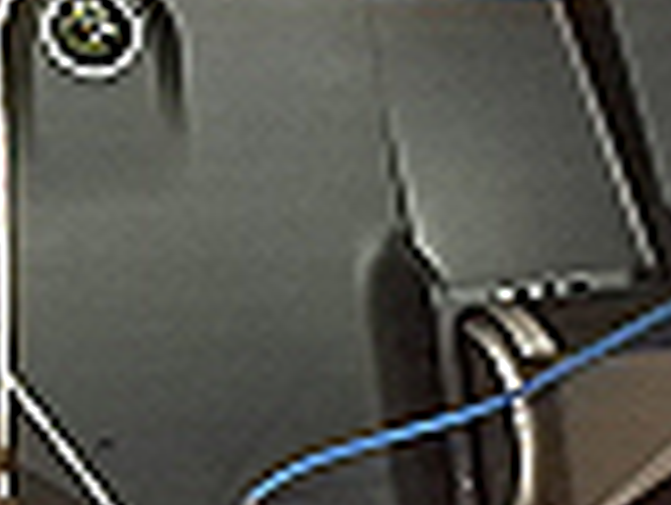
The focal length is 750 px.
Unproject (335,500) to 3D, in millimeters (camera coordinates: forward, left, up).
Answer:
(394, 0, -128)

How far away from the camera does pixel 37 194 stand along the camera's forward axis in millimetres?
413

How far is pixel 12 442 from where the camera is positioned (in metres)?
0.385

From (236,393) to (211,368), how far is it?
0.019 meters

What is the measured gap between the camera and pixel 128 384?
15.79 inches

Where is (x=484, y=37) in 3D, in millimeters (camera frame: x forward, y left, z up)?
(548, -111, 161)

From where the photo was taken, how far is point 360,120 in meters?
0.460

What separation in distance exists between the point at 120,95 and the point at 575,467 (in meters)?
0.312

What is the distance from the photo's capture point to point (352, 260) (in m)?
0.435

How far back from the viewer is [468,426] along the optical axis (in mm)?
390

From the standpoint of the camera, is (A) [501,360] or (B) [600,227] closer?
(A) [501,360]

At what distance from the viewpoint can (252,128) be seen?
0.447 metres

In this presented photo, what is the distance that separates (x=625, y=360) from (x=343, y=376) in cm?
15.6

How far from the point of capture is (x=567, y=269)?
19.78 inches

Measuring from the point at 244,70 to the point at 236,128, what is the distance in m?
0.038

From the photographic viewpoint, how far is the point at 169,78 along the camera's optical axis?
44.1cm

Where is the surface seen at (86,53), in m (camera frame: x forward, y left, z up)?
(0.430, 0.142, 0.114)

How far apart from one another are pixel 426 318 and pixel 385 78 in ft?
0.611

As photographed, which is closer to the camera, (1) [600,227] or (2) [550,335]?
(2) [550,335]

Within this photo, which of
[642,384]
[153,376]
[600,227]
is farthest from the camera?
[600,227]

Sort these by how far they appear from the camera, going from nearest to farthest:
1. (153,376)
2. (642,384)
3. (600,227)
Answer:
(642,384) → (153,376) → (600,227)

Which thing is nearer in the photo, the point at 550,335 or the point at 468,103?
the point at 550,335

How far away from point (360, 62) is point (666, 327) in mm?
241
